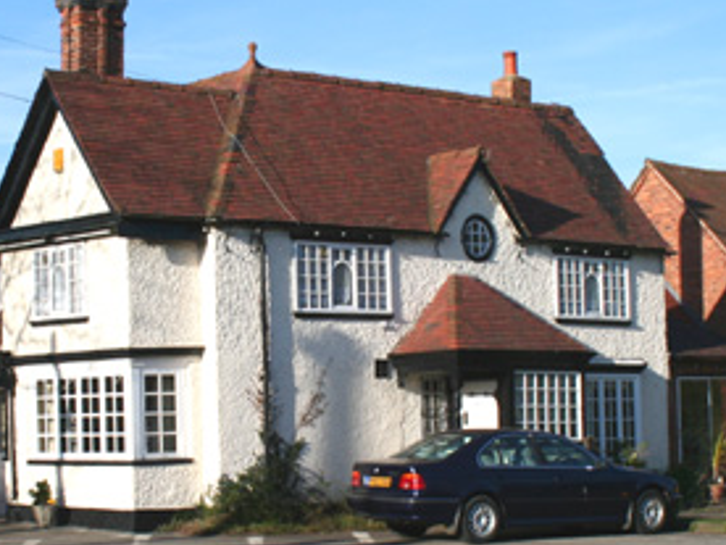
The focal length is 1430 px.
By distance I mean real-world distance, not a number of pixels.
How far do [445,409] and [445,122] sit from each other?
22.1ft

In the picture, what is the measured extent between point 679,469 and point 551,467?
24.7 ft

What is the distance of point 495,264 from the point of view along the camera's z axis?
28.1 meters

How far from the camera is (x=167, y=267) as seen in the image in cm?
2447

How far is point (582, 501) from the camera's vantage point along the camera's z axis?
22424 millimetres

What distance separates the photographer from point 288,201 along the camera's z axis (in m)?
25.4

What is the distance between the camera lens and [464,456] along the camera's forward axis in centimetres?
2151

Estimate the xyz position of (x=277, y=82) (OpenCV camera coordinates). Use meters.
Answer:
(-1.69, -3.73, 28.40)

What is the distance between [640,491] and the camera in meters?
23.1

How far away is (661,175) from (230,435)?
18.7m

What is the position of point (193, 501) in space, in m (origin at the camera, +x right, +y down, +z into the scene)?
(-2.90, 3.92, 24.30)

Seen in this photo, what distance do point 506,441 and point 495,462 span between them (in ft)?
1.37

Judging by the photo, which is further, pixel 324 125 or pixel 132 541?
pixel 324 125

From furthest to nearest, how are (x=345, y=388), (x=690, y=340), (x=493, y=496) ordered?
(x=690, y=340) → (x=345, y=388) → (x=493, y=496)

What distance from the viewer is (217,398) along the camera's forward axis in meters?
24.1

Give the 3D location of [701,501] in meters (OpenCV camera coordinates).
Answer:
(6.86, 4.65, 29.15)

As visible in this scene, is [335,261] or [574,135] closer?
[335,261]

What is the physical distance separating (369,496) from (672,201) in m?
19.6

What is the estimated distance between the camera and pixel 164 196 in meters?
24.4

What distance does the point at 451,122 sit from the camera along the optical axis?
3033 centimetres

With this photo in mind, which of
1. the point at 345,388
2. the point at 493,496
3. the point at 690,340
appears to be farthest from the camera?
the point at 690,340

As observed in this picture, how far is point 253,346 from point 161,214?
2757 millimetres

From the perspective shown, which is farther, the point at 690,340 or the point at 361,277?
the point at 690,340
